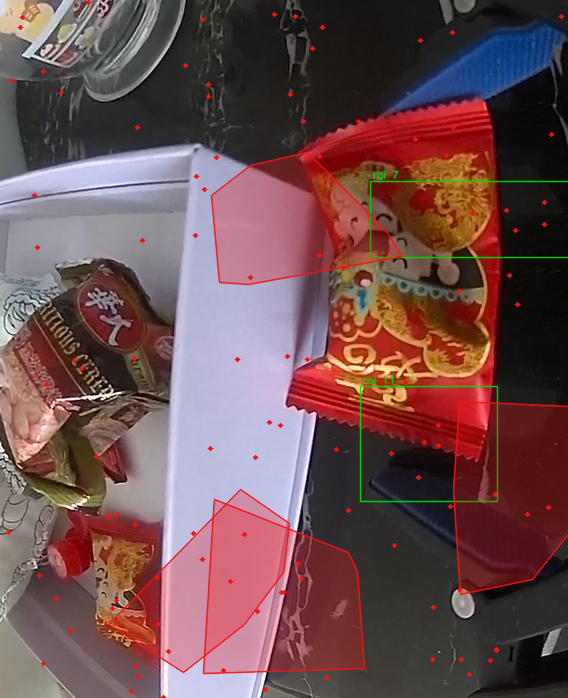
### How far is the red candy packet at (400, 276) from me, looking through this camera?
98mm.

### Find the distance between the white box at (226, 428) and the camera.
99mm.

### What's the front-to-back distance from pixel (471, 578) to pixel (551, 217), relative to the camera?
23mm.

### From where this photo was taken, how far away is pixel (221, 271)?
89mm.

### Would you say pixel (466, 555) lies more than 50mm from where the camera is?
Yes.

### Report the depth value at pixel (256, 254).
98mm.

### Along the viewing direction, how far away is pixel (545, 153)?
93mm.

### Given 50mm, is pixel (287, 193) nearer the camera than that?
No.

